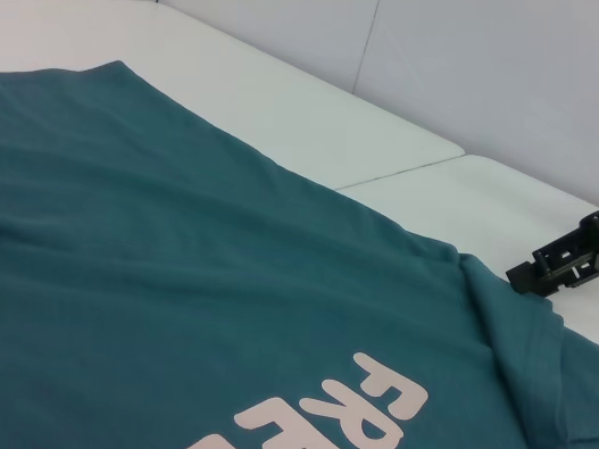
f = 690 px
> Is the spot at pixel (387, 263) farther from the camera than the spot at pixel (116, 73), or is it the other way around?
spot at pixel (116, 73)
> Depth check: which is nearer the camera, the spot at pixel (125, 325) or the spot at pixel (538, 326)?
spot at pixel (125, 325)
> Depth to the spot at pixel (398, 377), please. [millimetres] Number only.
384
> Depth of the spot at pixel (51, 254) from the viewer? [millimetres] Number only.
398
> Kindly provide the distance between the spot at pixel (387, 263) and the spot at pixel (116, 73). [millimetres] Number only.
373
